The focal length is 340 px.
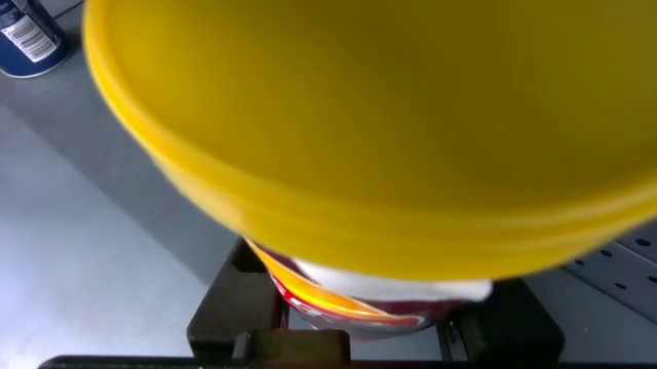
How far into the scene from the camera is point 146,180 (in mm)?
270

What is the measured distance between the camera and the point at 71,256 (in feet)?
0.79

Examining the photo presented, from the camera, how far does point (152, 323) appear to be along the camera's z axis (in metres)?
0.22

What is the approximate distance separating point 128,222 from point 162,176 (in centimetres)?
4.3

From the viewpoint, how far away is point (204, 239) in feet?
0.80

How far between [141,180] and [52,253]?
0.08 m

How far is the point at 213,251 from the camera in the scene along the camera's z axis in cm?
24.0

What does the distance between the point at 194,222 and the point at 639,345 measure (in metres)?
0.30

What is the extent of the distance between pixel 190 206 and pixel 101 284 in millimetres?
77

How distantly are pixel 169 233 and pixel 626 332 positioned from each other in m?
0.31

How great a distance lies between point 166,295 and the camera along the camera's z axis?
0.739 feet

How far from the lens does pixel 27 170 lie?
0.906 feet

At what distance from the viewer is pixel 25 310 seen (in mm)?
222

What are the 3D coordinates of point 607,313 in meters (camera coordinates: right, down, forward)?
(0.179, 0.082, 0.216)

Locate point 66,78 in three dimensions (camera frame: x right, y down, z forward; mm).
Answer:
(-254, -105, 327)

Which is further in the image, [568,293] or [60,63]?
[60,63]

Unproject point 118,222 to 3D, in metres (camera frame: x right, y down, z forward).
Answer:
(-0.156, 0.028, 0.252)

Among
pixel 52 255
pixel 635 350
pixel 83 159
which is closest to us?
pixel 635 350

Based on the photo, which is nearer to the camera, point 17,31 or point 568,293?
point 568,293

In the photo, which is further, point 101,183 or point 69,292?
point 101,183

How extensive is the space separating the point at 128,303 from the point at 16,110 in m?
0.23

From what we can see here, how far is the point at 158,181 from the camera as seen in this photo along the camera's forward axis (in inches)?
10.59

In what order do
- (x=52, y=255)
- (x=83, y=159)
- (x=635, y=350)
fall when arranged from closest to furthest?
1. (x=635, y=350)
2. (x=52, y=255)
3. (x=83, y=159)
